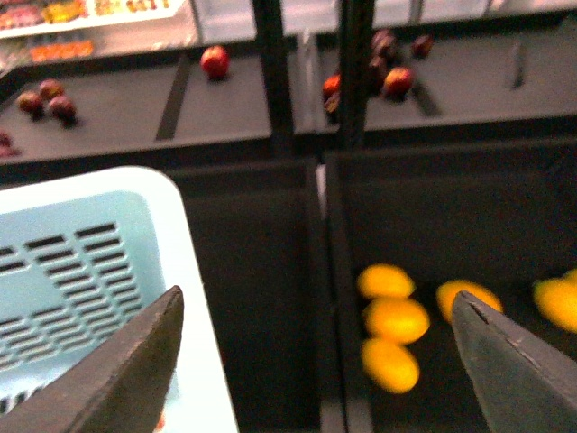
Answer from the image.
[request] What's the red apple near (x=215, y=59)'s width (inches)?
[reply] about 3.9 inches
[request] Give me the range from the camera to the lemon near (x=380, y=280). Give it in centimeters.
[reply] about 55.1 centimeters
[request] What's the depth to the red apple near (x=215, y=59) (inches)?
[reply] about 48.0 inches
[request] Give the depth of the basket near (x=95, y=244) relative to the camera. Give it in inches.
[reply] about 9.4 inches
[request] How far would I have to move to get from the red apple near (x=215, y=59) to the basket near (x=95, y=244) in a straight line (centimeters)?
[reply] about 114.1 centimeters
